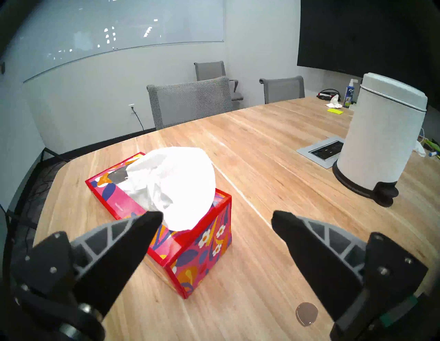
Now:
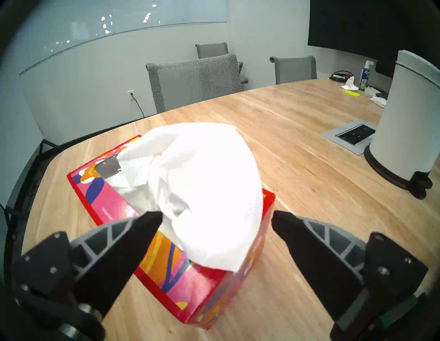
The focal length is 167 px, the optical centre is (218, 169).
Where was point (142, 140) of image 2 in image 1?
[143, 158]
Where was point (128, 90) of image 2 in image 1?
[129, 104]
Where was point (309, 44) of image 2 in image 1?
[298, 64]
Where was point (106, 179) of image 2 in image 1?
[117, 184]
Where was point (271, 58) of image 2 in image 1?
[260, 80]
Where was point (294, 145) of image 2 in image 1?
[270, 160]
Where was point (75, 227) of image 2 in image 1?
[84, 222]
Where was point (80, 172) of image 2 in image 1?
[96, 179]
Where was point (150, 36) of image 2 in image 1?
[151, 53]
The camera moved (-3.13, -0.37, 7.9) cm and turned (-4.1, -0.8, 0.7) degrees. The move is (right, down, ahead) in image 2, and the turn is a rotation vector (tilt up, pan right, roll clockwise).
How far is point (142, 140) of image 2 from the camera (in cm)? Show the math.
In image 1: (143, 158)
Lens distortion: small
Corrected for the turn = (143, 158) rotated by (4.1, 0.8, -0.7) degrees = (145, 147)
Disparity in y = 147 - 140 = 7 px, too small to triangulate
Estimated depth ≈ 15.7 cm
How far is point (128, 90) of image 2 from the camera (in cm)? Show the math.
In image 1: (129, 104)
Lens distortion: too large to triangulate
Estimated depth ≈ 199.0 cm
